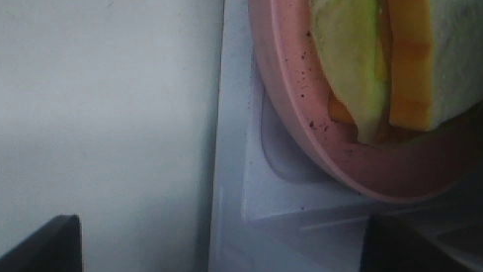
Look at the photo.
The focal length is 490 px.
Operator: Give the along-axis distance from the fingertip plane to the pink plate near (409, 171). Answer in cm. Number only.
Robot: 14.0
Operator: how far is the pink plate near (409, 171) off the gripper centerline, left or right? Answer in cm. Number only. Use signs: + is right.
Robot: +10.4
